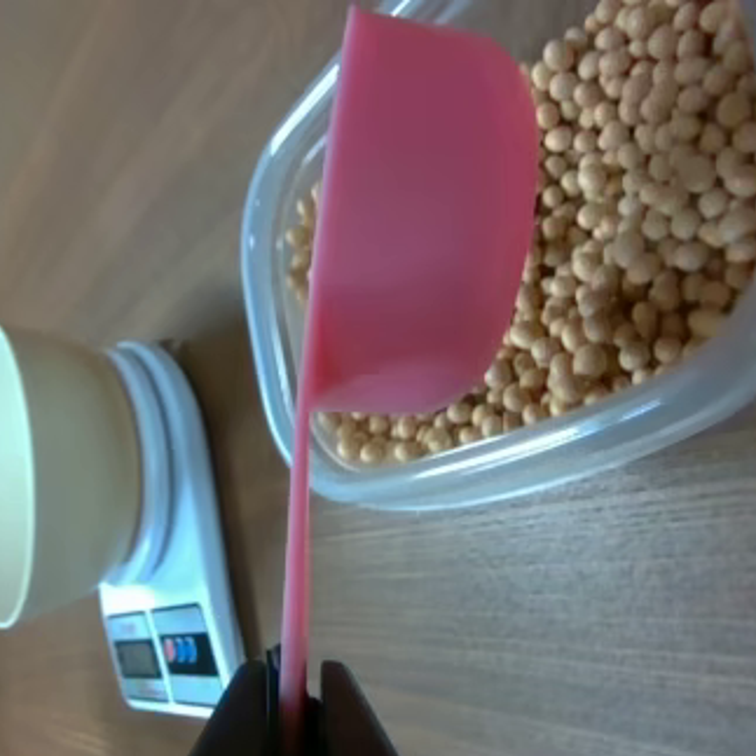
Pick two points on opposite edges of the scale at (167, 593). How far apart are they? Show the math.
Actual size ≈ 20.8 cm
Edges: (122, 345), (186, 714)
Apparent size = √((186 - 122)² + (714 - 345)²) = 375 px
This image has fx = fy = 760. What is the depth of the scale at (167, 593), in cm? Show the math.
Distance = focal length · actual size / apparent size = 760 · 20.8 / 375 = 42.2 cm
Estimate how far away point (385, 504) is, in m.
0.195
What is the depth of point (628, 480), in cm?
21.3
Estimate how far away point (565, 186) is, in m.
0.185
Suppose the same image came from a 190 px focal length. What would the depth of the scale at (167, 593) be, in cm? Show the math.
Distance = focal length · actual size / apparent size = 190 · 20.8 / 375 = 10.5 cm
